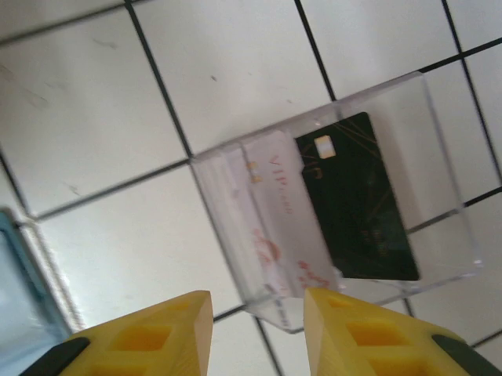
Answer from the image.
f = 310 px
**Question:** Numbering the items starting from the image's right edge, which gets number 1, the wallet or the whitish card at pixel (274, 211)?
**Answer:** the whitish card

**Question:** Which side of the wallet would I tap, left or right as seen in the image, to move it farther from the black card at pixel (357, 204)?
**Answer:** right

**Question:** Reading the picture as a north-up map, is the black card at pixel (357, 204) further north than the wallet?
**Answer:** yes

**Question:** To separate the black card at pixel (357, 204) from the whitish card at pixel (274, 211) by inserting the gripper between them, on which side of the whitish card at pixel (274, 211) does it enter in the image, right or left?
**Answer:** right

